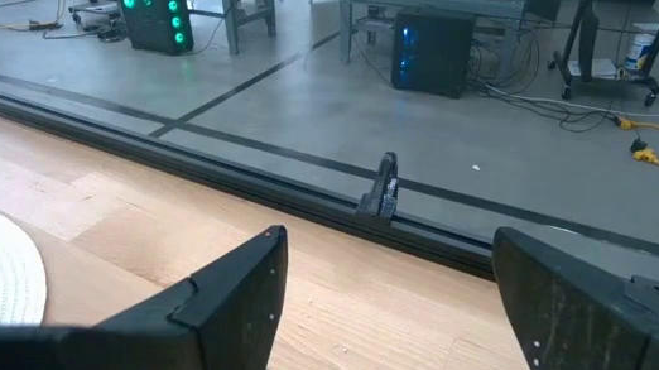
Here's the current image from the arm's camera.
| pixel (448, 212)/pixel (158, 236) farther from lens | pixel (448, 212) |
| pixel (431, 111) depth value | 7.7 ft |
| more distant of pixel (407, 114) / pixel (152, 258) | pixel (407, 114) |
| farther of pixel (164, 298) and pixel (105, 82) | pixel (105, 82) |
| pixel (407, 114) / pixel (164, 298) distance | 7.7 ft |
